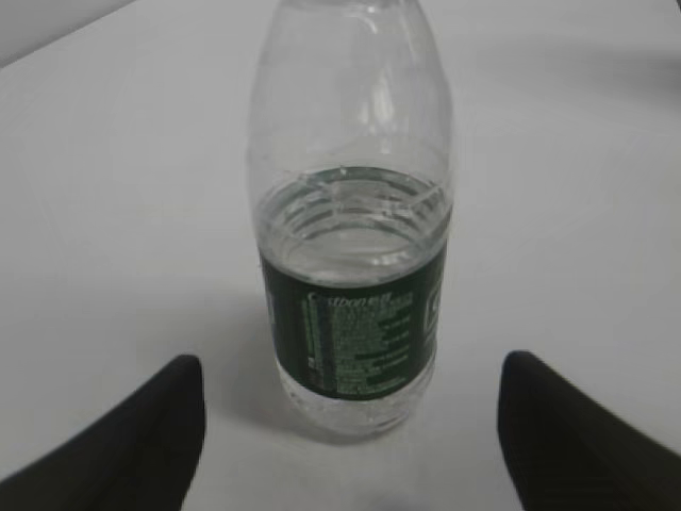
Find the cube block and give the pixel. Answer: This photo doesn't show any cube block.
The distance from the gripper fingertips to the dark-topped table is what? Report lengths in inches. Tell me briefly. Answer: I'd need a view that shows the dark-topped table, and this one doesn't.
